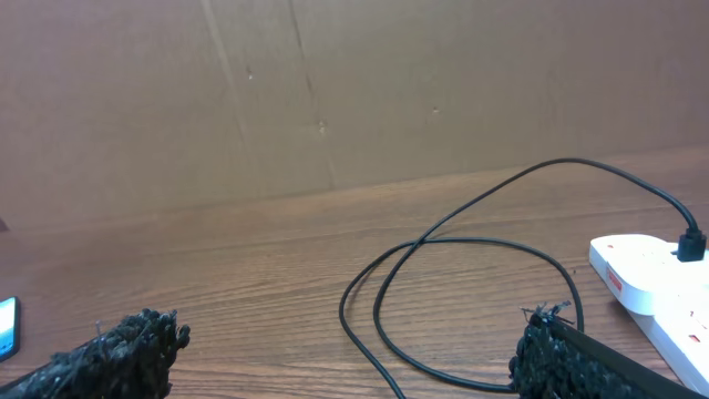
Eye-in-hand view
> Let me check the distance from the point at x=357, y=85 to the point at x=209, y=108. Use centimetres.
26.7 centimetres.
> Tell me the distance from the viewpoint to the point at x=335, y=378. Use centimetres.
30.2 centimetres.
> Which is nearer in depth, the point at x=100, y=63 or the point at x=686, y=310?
The point at x=686, y=310.
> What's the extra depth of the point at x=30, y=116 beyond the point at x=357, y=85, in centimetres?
12.5 centimetres.
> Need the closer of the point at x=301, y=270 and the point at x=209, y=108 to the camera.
The point at x=301, y=270.
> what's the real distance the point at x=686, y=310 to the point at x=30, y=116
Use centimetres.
101.1 centimetres.
